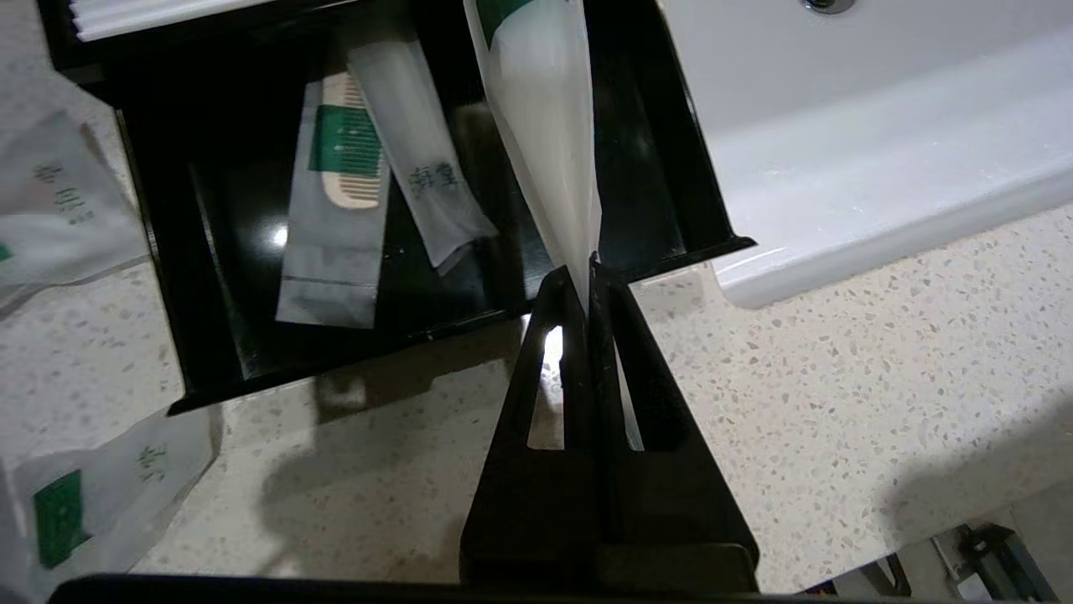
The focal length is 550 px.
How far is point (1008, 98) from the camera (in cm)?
41.9
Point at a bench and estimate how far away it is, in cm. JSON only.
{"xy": [838, 352], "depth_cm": 26.1}
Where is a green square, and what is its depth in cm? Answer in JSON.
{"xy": [59, 519], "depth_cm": 19.6}
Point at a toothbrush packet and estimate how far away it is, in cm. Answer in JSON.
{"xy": [541, 118], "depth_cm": 14.3}
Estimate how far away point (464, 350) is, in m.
0.244
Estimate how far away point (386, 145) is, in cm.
22.4
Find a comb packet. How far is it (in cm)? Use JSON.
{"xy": [339, 210], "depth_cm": 22.5}
